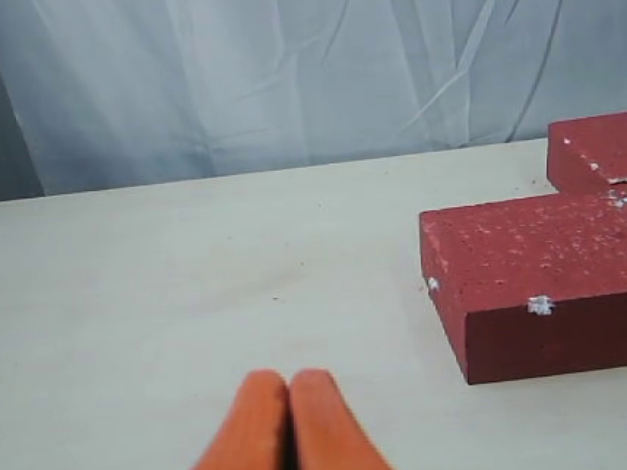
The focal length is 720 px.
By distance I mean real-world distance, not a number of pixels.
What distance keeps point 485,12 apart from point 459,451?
439 mm

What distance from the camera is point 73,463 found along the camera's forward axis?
0.38 meters

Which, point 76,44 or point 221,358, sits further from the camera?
point 76,44

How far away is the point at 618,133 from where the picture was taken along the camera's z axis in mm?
559

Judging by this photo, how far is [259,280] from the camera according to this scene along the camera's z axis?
520 mm

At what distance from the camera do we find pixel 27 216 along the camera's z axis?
66.6cm

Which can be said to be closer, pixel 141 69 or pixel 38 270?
pixel 38 270

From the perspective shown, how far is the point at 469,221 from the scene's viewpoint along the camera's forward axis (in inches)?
18.33

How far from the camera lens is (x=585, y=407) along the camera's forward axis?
379mm

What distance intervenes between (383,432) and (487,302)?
0.286 ft

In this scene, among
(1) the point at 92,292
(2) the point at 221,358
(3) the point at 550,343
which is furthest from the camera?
(1) the point at 92,292

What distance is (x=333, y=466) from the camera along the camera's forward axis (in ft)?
0.28

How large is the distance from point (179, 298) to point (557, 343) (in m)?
0.26

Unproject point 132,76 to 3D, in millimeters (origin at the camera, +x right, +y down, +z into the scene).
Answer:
(-172, -150, 676)

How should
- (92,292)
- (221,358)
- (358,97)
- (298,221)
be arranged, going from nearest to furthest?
1. (221,358)
2. (92,292)
3. (298,221)
4. (358,97)

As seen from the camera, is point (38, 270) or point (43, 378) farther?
point (38, 270)

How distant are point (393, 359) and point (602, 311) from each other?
11.6 centimetres

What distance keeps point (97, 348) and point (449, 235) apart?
0.784 ft

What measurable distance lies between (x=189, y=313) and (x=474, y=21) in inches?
14.98

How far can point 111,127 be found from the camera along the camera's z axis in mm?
700

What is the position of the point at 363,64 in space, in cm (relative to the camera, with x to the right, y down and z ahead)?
(4.6, -15.9, 67.7)

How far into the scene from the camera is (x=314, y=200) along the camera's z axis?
629 mm

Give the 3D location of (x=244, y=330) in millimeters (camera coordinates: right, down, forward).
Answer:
(-45, 63, 467)
